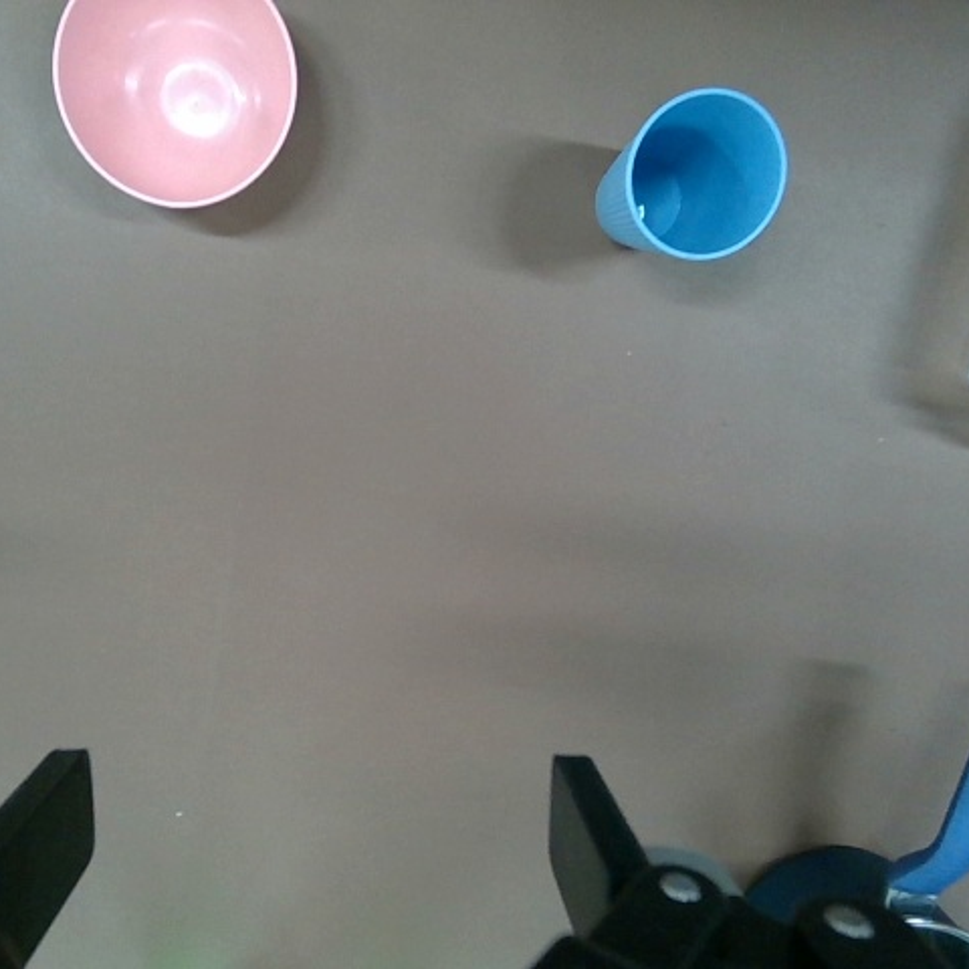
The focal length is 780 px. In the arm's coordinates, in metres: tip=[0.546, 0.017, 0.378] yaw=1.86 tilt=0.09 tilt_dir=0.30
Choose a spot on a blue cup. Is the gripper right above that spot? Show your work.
Blue cup: pixel (695, 182)
Spot straight below the gripper: (357, 462)
Offset right in the image ~ 0.209 m
Offset up in the image ~ 0.175 m
Image right, in the arm's axes = (cos(yaw), sin(yaw)) = (cos(1.86), sin(1.86)) = (-0.285, 0.958)
Image up, in the arm's axes = (-sin(yaw), cos(yaw)) = (-0.958, -0.285)
Move = offset right * image right + offset up * image up = 0.209 * (-0.285, 0.958) + 0.175 * (-0.958, -0.285) = (-0.227, 0.150) m
Goal = tip + move = (0.546, 0.017) + (-0.227, 0.150) = (0.319, 0.167) m
Distance to move = sqrt((-0.227)**2 + 0.150**2) = 0.272 m
Lined up (within 0.02 m)? 0.272 >= 0.02, so no
